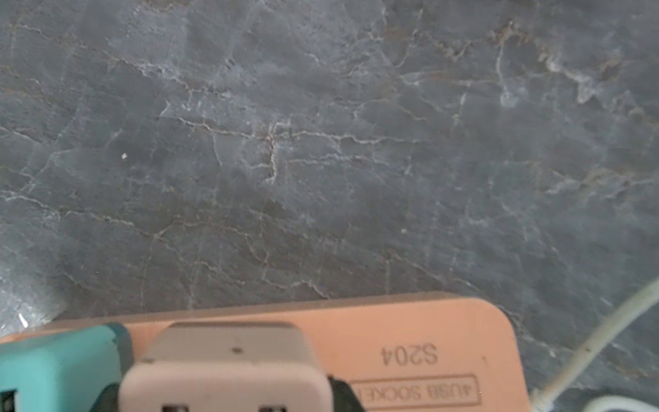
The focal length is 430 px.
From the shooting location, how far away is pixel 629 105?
0.578 ft

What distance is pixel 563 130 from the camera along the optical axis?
0.174m

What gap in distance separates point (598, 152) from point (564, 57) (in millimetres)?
33

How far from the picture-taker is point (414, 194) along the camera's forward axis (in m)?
0.168

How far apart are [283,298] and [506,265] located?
7.8cm

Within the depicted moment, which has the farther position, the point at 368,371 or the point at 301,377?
the point at 368,371

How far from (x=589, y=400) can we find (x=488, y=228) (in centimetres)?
5.9

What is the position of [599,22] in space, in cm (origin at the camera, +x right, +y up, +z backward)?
(9.2, 6.2, -17.5)

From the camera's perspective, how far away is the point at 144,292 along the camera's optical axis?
156mm

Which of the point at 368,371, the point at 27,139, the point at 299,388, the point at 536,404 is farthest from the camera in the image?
the point at 536,404

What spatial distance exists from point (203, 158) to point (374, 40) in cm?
7.6

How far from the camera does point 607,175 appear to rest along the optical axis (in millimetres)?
175

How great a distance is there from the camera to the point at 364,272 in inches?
6.53

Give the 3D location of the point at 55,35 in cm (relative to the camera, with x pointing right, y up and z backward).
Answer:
(-11.1, 6.4, -15.1)

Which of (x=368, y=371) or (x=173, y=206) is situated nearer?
(x=368, y=371)

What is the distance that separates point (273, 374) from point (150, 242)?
9.5 centimetres

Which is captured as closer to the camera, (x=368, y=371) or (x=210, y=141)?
(x=368, y=371)

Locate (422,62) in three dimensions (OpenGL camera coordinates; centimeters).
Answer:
(3.2, 5.0, -16.8)

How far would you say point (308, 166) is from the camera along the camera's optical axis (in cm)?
16.3

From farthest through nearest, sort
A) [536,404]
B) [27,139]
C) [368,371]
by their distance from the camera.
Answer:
[536,404] > [27,139] > [368,371]

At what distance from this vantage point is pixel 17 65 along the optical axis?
14.9 cm

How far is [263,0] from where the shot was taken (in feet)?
0.528

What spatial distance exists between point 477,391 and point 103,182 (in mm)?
136
